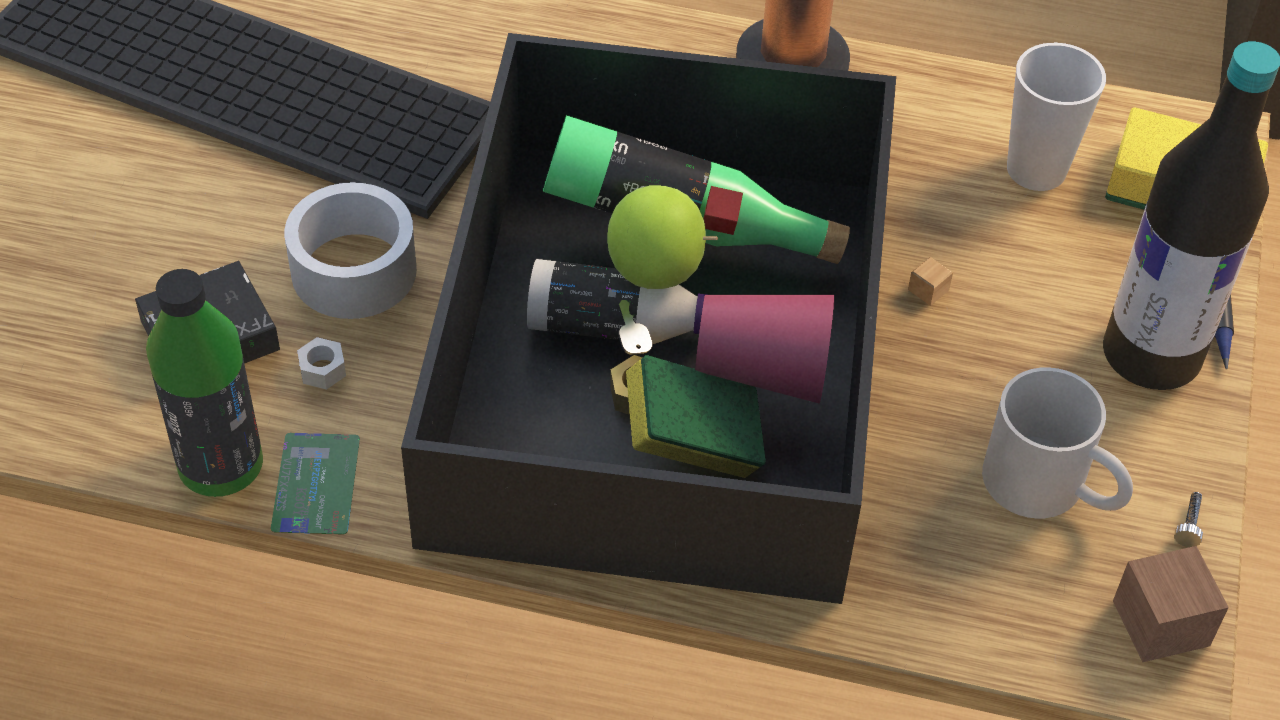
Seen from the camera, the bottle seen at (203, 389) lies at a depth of 4.4 ft.
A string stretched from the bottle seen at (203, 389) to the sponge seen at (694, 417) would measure 1.1 ft.
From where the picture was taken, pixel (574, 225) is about 5.3 ft away.
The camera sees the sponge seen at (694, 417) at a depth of 4.7 ft.
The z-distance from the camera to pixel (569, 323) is 4.9 ft.
